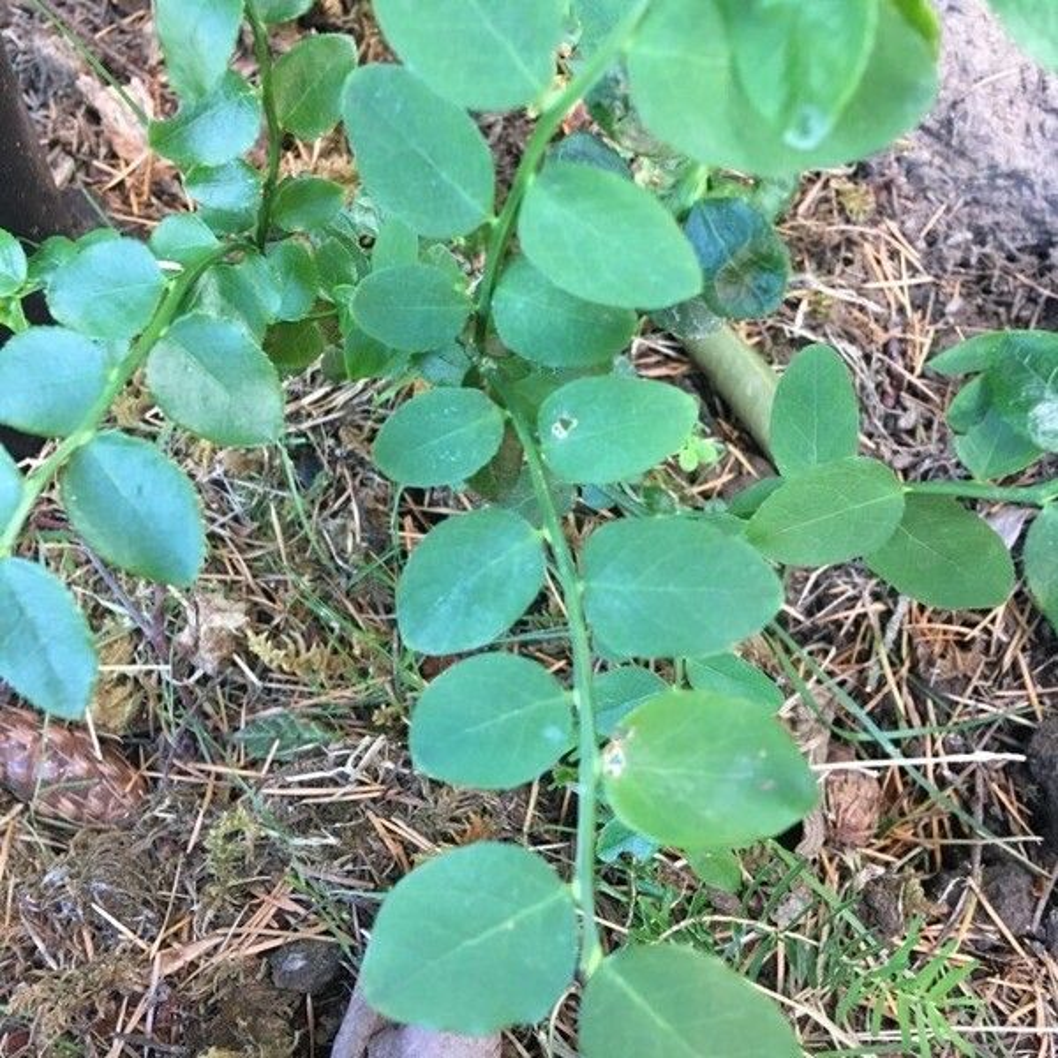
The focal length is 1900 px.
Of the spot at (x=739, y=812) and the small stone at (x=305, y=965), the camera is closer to the spot at (x=739, y=812).
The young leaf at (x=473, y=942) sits 23.1 cm from the camera.
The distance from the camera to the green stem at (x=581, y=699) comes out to 25.3 cm.
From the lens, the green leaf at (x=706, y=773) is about 23.5 cm away.
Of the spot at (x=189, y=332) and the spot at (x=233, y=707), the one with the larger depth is the spot at (x=233, y=707).
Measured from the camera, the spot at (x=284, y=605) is 45.2 cm away.
